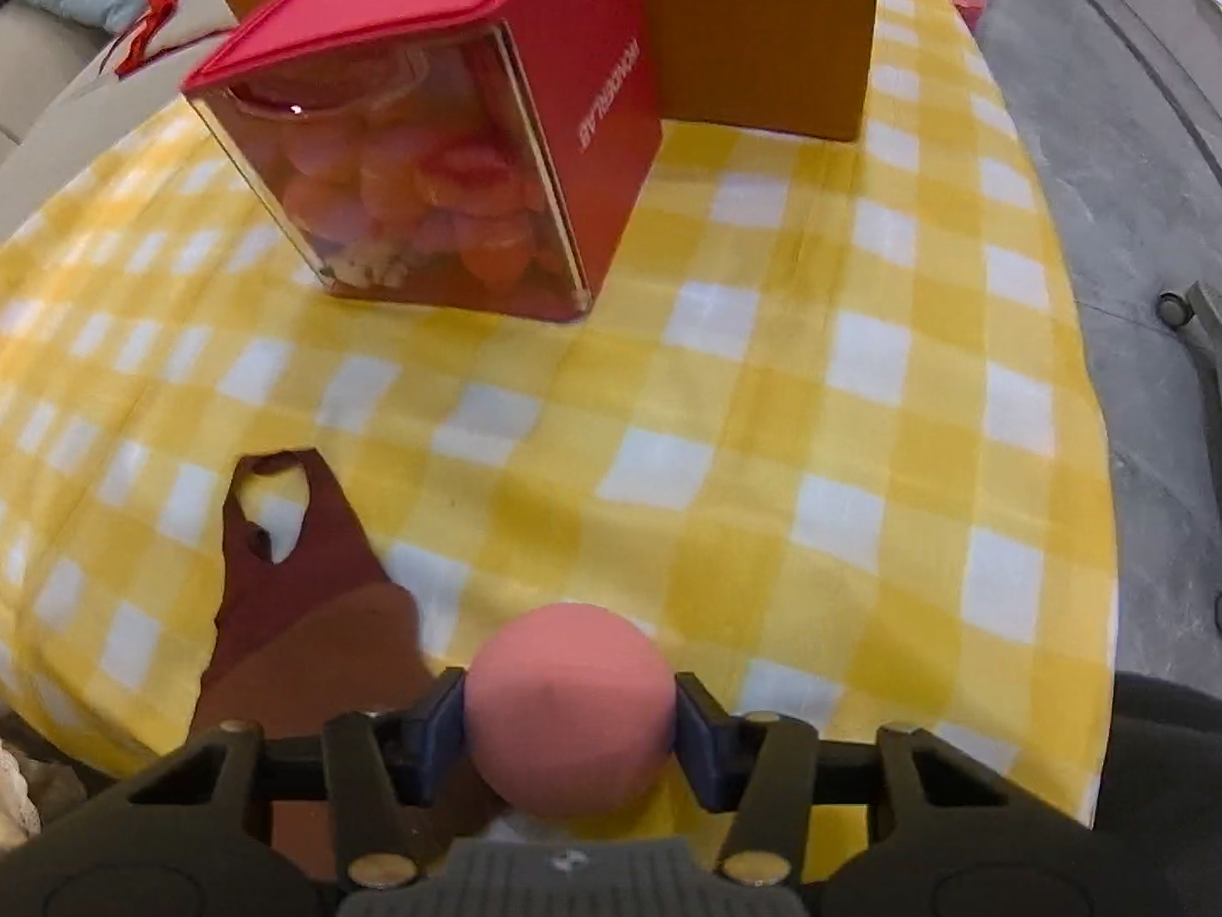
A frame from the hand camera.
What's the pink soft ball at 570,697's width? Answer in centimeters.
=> Best guess: 4.4 cm.
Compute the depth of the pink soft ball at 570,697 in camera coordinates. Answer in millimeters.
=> Somewhere near 124 mm.
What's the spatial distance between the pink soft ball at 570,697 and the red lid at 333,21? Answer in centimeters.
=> Best guess: 18.2 cm.
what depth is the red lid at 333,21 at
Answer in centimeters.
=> Its depth is about 12.0 cm.
